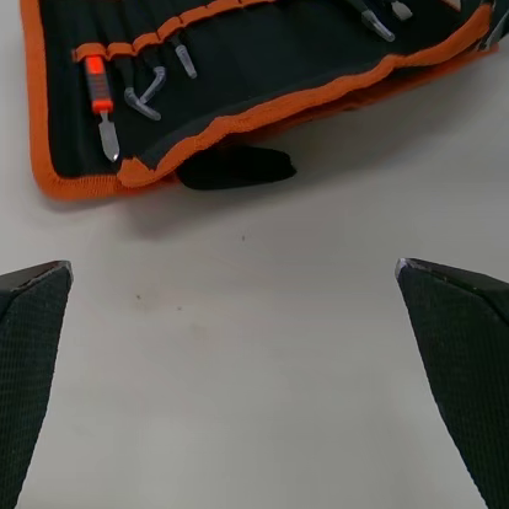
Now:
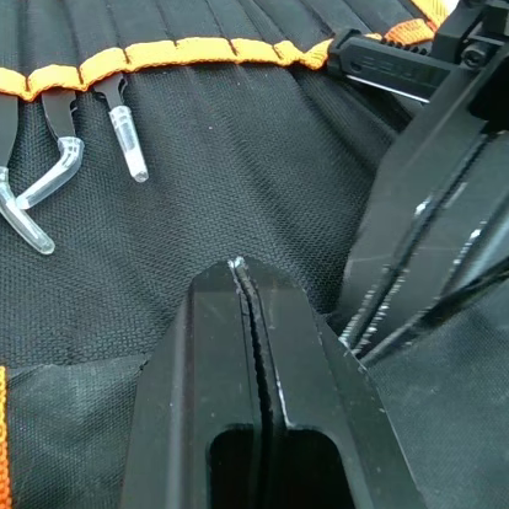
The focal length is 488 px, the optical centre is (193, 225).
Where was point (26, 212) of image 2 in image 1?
[145, 104]
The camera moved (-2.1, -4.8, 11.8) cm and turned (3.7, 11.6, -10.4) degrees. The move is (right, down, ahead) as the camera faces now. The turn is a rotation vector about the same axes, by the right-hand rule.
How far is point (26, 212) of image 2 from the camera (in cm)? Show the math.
In image 1: (145, 104)
Lens distortion: small
With the camera's turn undone = (145, 104) rotated by (-3.7, -11.6, 10.4) degrees = (65, 117)
Parallax in y = 117 − 212 = -95 px
Pixels from centre = 117 − 225 = -108 px
Depth = (focal length × move down − pixels from centre × move ahead) ÷ parallax = (488 × (-4.8) − (-108) × 11.8) ÷ (-95) = (-2342.4 − (-1274.4)) ÷ (-95) = -1068 ÷ (-95) = 11.2 cm
